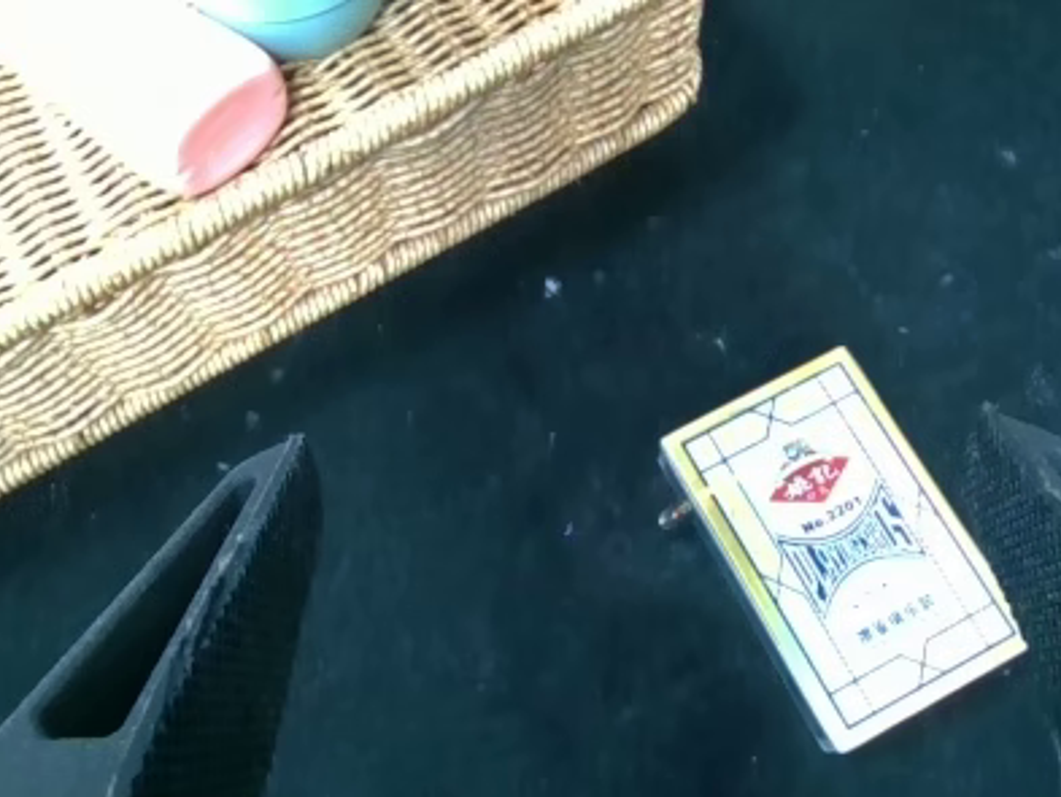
Q1. Quick question, how long is the box, in centimetres? Leave out the unit.
A1. 9.7

Q2. Would the box go between two walls 2.8cm apart? (Y/N)
A2. N

Q3. Let me know the depth of the box. Measure in centimetres. Leave out the unit.
A3. 23.7

